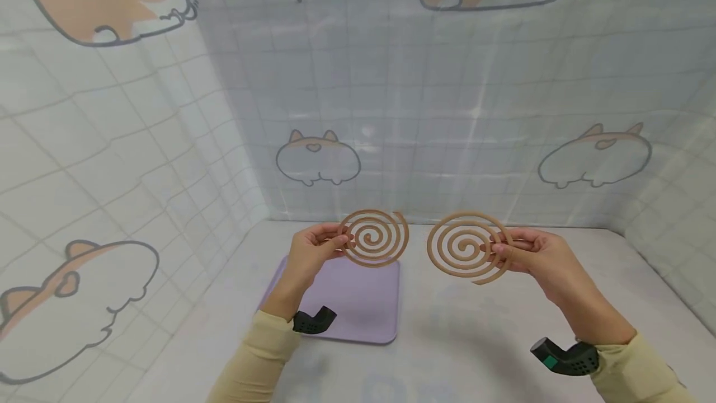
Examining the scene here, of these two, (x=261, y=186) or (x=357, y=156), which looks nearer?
(x=357, y=156)

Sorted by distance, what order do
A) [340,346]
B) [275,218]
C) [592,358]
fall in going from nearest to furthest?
[592,358] → [340,346] → [275,218]

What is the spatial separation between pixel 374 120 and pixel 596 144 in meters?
0.458

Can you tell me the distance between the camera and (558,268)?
0.292 meters

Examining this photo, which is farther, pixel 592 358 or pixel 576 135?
pixel 576 135

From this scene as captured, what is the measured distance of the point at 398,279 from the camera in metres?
0.590

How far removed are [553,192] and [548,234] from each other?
0.366 meters

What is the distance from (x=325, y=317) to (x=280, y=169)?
1.399 feet

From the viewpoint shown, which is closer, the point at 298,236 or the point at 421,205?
the point at 298,236

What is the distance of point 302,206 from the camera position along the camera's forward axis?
75.4 cm

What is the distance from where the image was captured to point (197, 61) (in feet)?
1.576

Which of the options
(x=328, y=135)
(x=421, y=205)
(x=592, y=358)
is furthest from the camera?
(x=421, y=205)

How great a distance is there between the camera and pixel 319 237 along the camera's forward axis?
41.0cm

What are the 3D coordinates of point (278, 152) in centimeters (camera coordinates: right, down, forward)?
(-21.5, -13.0, 62.4)

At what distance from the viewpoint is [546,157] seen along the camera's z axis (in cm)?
56.5

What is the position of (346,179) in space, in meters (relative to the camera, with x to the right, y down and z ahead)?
(-0.054, -0.062, 0.672)

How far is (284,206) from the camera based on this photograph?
0.762 m

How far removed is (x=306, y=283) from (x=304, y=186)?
38.4cm

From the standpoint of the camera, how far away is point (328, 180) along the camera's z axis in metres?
0.678

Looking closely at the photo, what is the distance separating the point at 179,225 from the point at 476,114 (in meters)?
0.625

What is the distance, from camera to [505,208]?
666 millimetres

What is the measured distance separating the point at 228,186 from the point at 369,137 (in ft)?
1.238

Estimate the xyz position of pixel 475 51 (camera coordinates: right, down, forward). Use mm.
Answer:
(183, -282, 440)
